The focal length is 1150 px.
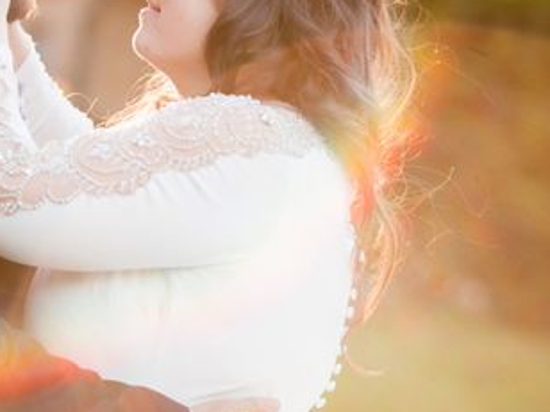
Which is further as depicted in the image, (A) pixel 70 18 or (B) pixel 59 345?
(A) pixel 70 18

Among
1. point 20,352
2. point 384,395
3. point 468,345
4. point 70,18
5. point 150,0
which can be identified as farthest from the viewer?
point 70,18

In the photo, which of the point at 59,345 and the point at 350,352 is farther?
the point at 350,352

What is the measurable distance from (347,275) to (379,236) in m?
0.43

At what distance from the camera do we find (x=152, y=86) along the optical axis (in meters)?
3.32

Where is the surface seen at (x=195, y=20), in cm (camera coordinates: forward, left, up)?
(266, 18, 43)

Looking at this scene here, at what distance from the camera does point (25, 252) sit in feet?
7.53

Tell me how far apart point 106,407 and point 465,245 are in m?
9.64

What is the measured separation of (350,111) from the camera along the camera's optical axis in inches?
103

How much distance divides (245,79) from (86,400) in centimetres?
83

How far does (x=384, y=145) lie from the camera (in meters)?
2.95

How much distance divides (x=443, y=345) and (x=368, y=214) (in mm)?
8019

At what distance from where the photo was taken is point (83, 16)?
57.1 ft

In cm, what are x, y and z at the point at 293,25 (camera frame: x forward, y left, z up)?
(263, -4, 41)

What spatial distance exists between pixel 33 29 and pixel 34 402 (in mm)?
11898

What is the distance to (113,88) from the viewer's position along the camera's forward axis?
49.8 feet

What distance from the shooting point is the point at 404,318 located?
37.5 feet

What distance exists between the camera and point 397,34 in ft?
10.2

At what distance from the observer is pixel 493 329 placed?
37.8 feet

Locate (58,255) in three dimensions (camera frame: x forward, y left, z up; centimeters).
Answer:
(229, 43, -10)

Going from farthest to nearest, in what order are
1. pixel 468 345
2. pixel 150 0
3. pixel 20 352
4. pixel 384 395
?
pixel 468 345
pixel 384 395
pixel 150 0
pixel 20 352

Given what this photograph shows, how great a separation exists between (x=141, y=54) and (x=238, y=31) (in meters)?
0.27

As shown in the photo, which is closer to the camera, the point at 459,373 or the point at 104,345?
the point at 104,345
